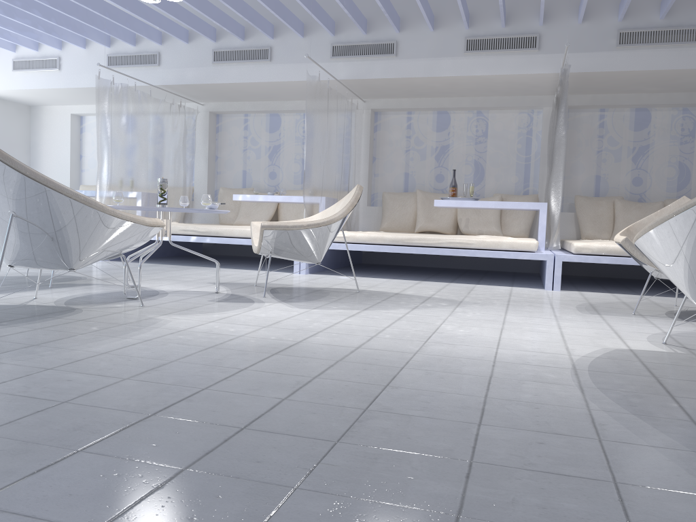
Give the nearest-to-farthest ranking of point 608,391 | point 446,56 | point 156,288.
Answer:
point 608,391
point 156,288
point 446,56

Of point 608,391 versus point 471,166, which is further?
point 471,166

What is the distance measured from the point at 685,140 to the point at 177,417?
6.76 meters

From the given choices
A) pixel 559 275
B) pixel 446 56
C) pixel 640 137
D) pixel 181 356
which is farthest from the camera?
pixel 640 137

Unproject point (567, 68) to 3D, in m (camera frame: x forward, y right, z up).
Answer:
(4.86, 1.77, 1.55)

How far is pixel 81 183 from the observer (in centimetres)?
880

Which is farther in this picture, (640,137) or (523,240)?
(640,137)

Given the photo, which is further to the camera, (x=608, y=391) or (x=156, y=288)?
(x=156, y=288)

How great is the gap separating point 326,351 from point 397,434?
0.89m

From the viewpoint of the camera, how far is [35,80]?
750 centimetres

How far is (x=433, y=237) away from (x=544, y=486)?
4.12 m

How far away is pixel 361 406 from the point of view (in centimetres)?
160

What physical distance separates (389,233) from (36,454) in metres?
4.67

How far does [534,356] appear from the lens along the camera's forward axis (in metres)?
2.32

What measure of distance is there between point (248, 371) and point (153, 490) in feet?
2.82

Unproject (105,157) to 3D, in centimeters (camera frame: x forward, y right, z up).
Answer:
(620, -249, 107)

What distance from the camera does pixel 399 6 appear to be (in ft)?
20.3

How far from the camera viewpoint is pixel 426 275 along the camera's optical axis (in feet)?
19.5

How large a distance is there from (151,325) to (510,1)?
492cm

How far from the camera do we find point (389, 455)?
1.27 m

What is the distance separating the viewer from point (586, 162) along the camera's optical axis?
6.86 m

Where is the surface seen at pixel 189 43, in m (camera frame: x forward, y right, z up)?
(6.87, -1.80, 2.48)

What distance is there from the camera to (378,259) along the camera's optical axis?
740cm
